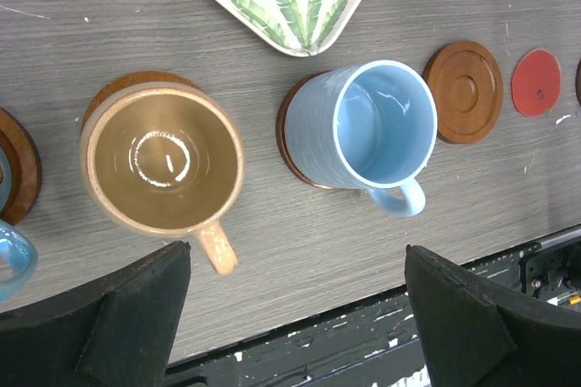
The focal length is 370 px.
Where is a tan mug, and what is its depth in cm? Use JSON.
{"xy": [162, 143], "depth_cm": 27.7}
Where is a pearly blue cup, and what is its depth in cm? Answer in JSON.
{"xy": [361, 117], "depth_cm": 34.4}
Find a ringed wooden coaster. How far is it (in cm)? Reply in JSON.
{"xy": [462, 73], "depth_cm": 39.0}
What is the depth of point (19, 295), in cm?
27.3
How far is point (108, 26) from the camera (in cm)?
27.0
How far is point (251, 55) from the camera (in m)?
0.313
